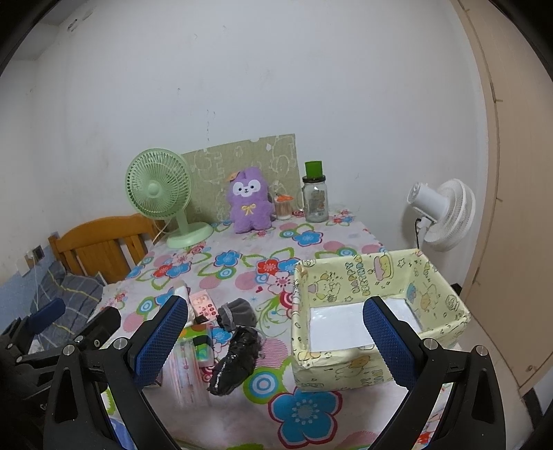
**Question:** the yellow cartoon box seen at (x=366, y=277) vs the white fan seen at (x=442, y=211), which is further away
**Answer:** white fan

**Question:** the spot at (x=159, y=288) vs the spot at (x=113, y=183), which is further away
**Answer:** spot at (x=113, y=183)

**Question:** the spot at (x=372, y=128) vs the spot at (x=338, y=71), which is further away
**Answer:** spot at (x=372, y=128)

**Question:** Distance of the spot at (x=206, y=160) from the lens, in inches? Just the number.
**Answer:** 27.7

